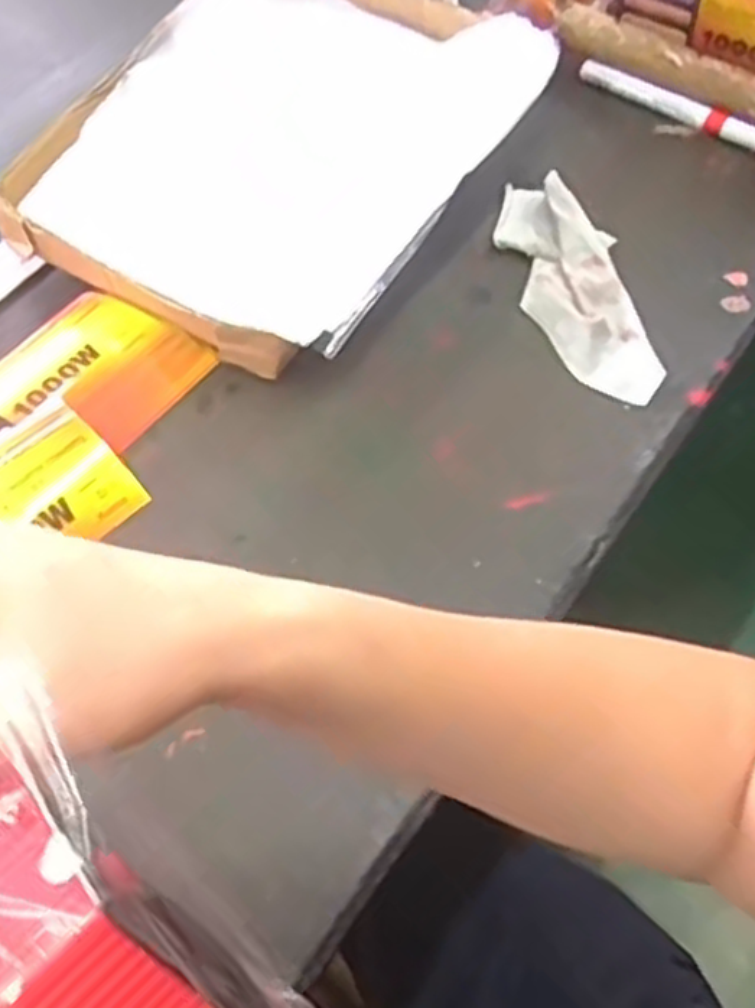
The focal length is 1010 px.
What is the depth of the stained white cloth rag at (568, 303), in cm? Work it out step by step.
Edge pixels: (547, 173), (647, 406)
Physical size ≈ 15.8 cm
Size in the image = √((647 − 547)² + (406 − 173)²) = 254 px
Depth = focal length × physical size / size in the image = 1010 × 15.8 / 254 = 62.8 cm
